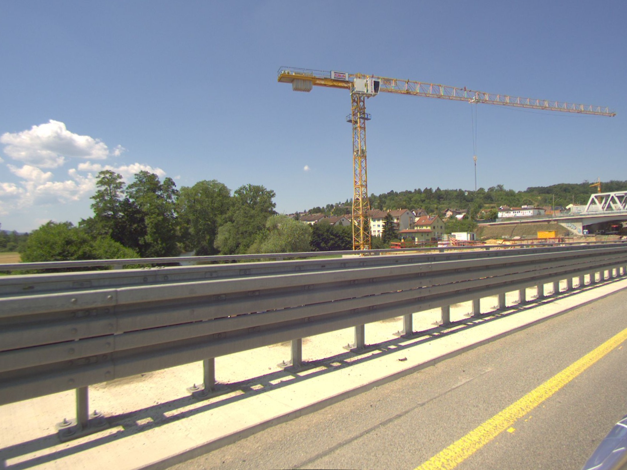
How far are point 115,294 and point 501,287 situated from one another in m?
30.6

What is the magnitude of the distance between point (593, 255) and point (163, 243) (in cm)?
6343

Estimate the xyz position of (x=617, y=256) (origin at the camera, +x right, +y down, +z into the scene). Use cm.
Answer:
(926, 63, 1177)

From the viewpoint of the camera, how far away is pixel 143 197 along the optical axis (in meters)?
64.6

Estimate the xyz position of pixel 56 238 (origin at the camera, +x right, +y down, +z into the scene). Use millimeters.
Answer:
(-21880, 264, 33264)

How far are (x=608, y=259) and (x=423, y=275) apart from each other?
358 inches

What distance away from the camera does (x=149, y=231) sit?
64.9 metres

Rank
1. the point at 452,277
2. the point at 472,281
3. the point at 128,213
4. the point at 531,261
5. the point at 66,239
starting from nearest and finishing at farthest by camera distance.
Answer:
the point at 452,277 → the point at 472,281 → the point at 531,261 → the point at 66,239 → the point at 128,213

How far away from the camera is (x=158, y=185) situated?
222 ft

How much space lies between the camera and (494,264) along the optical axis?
264 inches

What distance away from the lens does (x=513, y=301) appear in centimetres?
802

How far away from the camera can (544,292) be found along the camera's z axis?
867 cm

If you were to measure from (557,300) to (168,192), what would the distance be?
7049cm

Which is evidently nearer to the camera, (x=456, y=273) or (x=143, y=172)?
(x=456, y=273)

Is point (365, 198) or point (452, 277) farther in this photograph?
point (365, 198)

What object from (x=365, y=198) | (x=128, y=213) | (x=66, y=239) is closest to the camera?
(x=66, y=239)

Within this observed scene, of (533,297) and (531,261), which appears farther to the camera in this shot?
(533,297)

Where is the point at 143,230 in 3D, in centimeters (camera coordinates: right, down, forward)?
(-2887, -77, 6624)

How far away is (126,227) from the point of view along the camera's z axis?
6387cm

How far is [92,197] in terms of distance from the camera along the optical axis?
214ft

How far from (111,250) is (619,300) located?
45.6 m

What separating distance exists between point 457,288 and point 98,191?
232 feet

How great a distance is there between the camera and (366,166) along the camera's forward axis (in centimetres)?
6198
